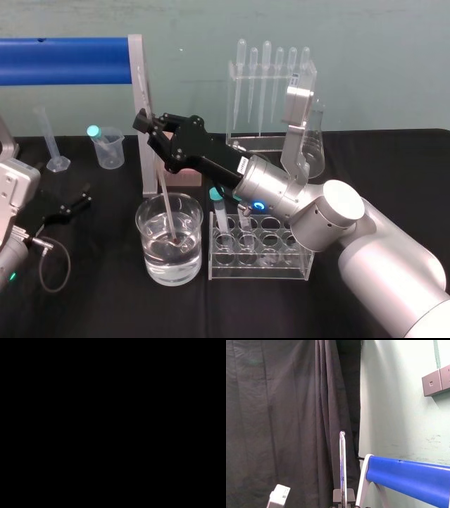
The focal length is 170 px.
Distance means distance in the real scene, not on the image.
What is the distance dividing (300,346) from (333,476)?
93.0 centimetres

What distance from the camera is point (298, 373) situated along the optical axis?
1.209 metres

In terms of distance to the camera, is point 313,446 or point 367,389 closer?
point 313,446

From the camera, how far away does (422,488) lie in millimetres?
310

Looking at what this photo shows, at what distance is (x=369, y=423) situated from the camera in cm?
126.1

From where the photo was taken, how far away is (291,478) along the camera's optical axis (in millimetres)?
1126

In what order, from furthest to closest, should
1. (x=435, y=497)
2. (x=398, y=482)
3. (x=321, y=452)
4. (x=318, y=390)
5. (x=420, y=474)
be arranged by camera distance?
(x=318, y=390)
(x=321, y=452)
(x=398, y=482)
(x=420, y=474)
(x=435, y=497)

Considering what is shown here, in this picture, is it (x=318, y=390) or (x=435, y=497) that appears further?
(x=318, y=390)

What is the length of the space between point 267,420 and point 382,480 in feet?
3.116

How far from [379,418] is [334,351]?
50.3 centimetres

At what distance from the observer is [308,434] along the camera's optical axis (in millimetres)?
1138

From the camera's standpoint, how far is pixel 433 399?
743 mm

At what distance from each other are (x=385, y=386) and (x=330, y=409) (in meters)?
0.391

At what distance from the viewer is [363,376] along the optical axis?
1.301 m

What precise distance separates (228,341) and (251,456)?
0.801 meters

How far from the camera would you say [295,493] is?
1118 mm

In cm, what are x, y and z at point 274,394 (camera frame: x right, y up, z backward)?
(-44.2, 20.2, -116.9)

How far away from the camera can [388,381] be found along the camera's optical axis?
40.50 inches

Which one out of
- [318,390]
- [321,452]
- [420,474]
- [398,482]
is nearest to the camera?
[420,474]

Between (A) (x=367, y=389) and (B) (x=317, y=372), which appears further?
(A) (x=367, y=389)

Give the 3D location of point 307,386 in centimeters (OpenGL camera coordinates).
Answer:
(-21.4, 26.3, -120.4)

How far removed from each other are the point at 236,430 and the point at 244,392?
0.863ft

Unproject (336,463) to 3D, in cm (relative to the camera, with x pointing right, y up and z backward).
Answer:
(-1.1, -21.1, -89.3)
